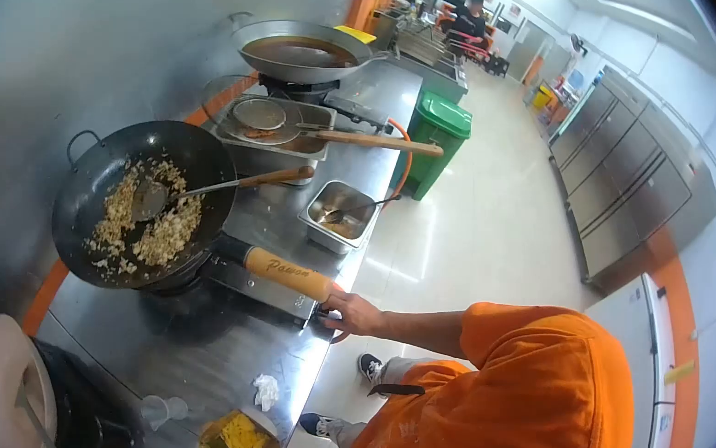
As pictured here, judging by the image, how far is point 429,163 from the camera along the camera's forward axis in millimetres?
1903

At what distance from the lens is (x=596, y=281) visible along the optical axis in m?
1.90

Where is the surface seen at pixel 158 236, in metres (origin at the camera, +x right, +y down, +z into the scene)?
(-0.390, 0.021, 0.454)

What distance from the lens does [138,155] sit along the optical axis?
1.583 feet

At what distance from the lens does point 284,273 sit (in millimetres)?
365

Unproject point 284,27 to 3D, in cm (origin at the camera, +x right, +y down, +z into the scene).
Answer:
(-26.8, -76.8, 87.7)

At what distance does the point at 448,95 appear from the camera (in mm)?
1665

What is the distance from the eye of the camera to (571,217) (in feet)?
8.89

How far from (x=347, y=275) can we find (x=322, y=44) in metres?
0.88

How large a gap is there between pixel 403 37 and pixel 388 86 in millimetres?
395

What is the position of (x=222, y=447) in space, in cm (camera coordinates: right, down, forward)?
(-24.1, 41.2, 35.2)

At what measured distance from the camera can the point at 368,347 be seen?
1.36m

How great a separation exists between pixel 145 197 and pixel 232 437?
1.737ft

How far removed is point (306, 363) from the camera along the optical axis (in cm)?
55.7

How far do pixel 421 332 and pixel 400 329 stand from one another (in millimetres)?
51

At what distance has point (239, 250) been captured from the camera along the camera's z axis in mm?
419

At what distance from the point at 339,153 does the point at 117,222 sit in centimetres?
74.5
